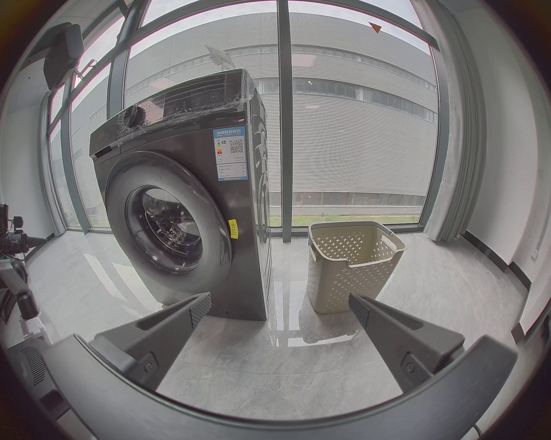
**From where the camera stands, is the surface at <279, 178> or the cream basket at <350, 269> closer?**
the cream basket at <350, 269>

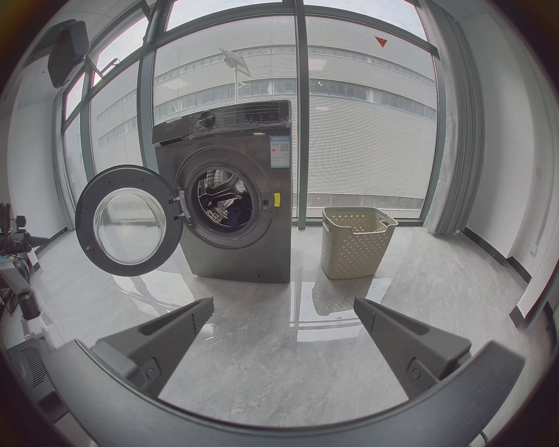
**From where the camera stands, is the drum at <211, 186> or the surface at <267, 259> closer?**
the drum at <211, 186>

